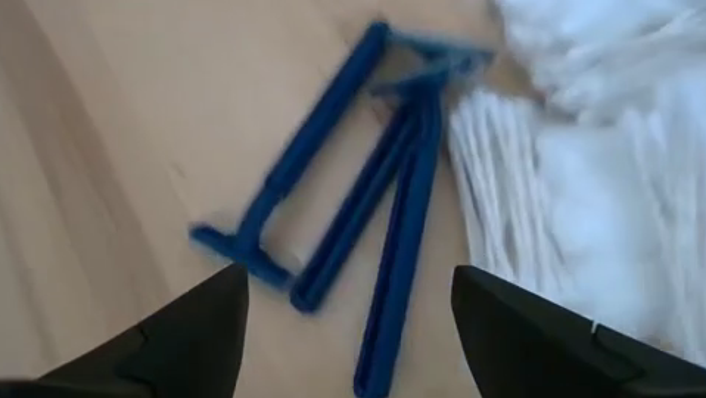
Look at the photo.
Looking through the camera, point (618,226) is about 14 cm away.
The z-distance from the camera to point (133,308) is 17 cm.
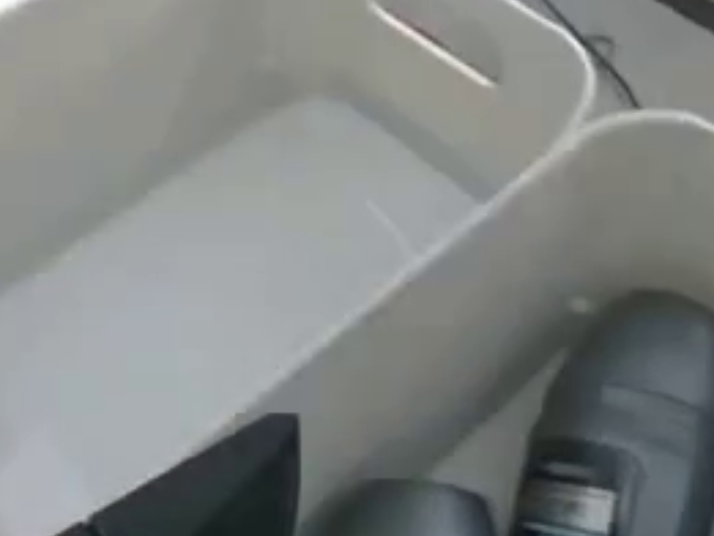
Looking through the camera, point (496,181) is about 26 cm away.
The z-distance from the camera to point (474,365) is 20 cm.
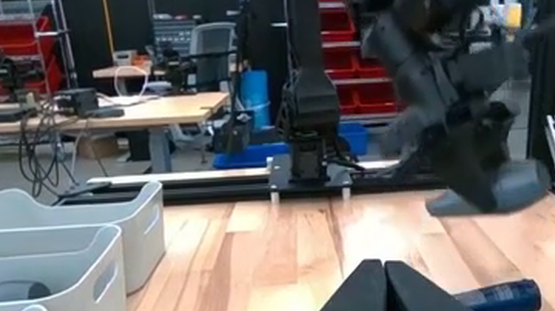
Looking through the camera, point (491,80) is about 42 cm away.
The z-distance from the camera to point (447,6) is 42 cm.
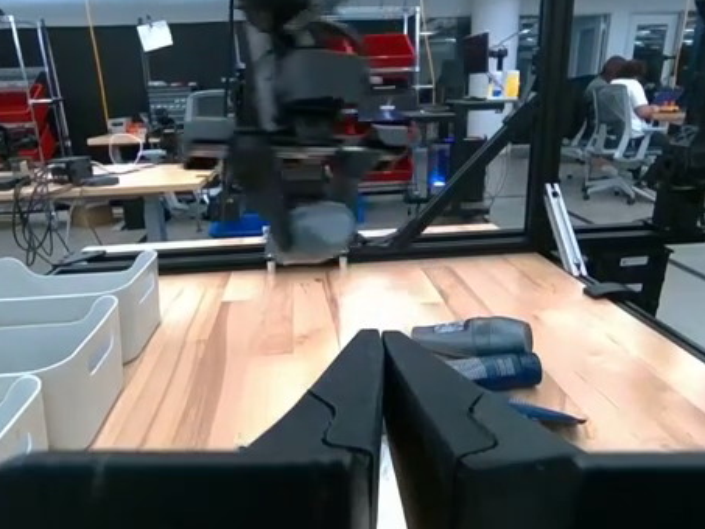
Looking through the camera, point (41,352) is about 45 cm away.
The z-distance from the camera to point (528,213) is 78 cm.
